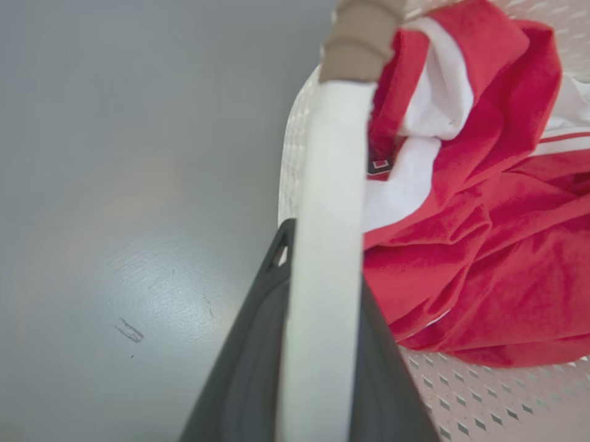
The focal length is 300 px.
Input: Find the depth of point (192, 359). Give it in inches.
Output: 9.7
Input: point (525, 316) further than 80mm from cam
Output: Yes
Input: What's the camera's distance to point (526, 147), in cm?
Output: 12.5
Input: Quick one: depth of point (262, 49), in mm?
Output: 191
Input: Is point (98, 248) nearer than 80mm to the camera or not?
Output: No
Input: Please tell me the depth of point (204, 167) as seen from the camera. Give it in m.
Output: 0.205
